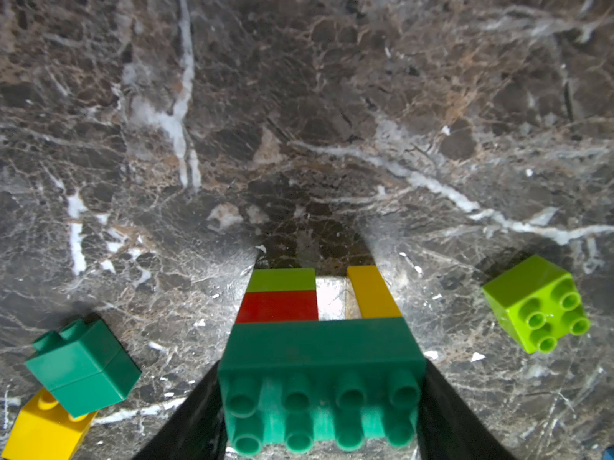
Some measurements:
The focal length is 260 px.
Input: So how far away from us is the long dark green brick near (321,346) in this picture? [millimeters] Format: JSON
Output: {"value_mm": 84}
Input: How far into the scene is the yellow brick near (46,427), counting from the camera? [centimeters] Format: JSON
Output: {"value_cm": 14.5}
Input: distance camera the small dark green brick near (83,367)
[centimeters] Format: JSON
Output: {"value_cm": 13.2}
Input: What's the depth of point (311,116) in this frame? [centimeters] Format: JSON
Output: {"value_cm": 11.0}
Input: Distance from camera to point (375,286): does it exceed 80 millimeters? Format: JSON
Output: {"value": true}
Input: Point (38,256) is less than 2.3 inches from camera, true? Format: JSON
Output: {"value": false}
